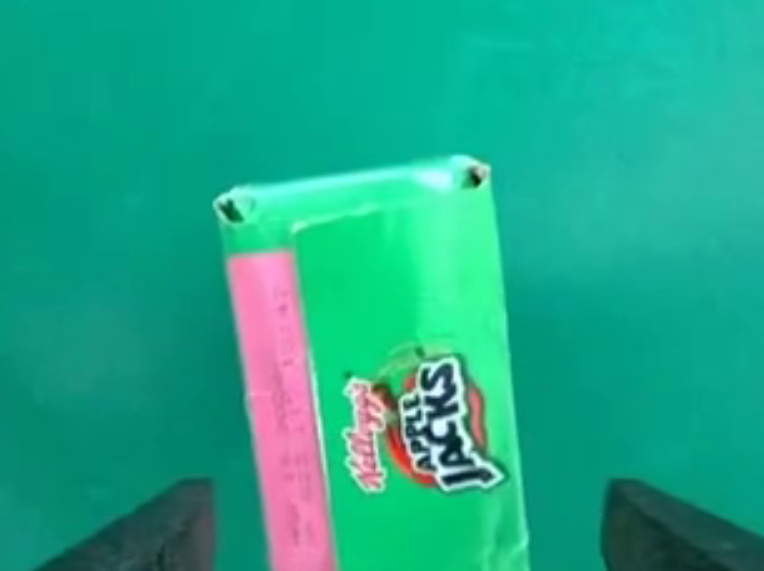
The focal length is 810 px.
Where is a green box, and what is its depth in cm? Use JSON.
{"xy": [361, 251], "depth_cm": 12.2}
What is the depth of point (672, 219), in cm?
24.4
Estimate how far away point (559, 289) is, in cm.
25.0
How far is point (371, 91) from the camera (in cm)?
24.0
